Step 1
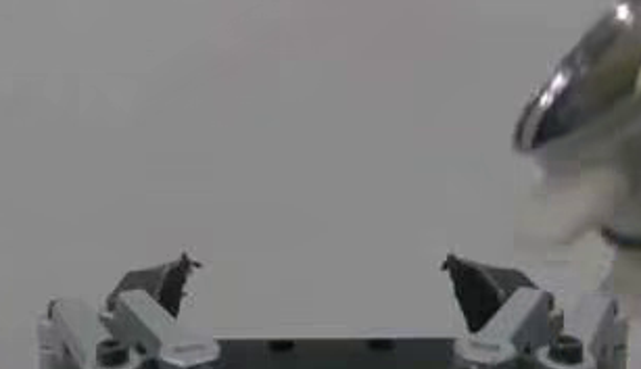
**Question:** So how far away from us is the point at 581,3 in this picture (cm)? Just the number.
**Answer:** 69.7

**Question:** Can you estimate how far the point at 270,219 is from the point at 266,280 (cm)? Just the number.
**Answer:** 5.6

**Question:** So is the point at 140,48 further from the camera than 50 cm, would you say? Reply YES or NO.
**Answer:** YES

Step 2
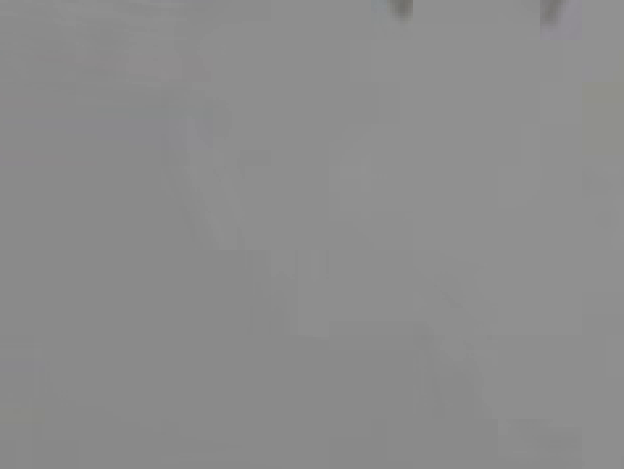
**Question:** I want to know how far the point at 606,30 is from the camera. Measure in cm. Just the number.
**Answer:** 59.8

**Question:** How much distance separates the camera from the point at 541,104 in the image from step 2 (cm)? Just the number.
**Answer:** 60.0

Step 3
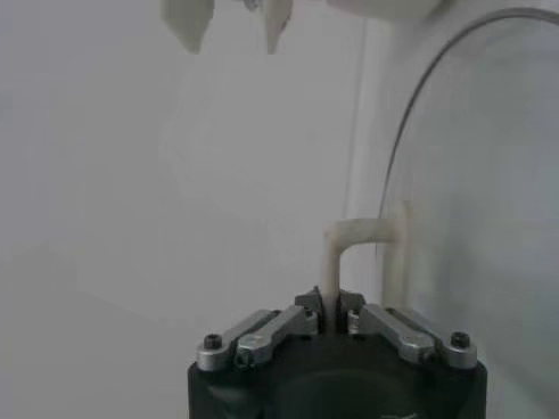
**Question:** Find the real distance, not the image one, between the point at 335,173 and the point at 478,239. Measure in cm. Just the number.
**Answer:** 35.7

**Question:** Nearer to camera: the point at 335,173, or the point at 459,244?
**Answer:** point at 459,244

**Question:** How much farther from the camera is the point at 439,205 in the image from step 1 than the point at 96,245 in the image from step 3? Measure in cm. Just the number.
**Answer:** 11.7

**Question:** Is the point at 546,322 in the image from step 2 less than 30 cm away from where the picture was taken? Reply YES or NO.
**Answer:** NO

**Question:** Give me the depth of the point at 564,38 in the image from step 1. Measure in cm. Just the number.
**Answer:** 69.4

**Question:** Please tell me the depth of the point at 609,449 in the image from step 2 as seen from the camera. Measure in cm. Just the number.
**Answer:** 58.2

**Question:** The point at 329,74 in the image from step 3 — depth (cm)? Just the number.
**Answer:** 55.1

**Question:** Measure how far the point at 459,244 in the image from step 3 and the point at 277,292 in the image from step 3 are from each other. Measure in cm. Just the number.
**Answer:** 36.7

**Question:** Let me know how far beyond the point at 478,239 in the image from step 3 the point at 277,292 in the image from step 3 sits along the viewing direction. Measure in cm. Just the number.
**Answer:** 35.4

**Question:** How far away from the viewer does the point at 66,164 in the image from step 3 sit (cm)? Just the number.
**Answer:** 54.4

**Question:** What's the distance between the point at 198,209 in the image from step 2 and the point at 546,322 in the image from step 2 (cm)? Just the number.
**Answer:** 25.2

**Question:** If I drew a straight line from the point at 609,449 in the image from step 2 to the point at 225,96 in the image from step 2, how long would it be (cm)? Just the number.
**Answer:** 36.5

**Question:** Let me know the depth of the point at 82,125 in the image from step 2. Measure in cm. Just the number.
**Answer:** 64.2

